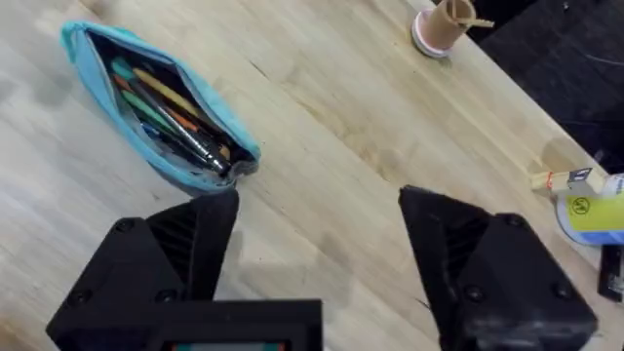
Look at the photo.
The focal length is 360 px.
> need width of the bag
I'd say 9.5 centimetres.
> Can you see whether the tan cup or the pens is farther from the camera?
Farther: the tan cup
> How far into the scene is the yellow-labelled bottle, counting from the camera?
Roughly 54.6 centimetres from the viewpoint.
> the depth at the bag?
Close to 33.5 centimetres.
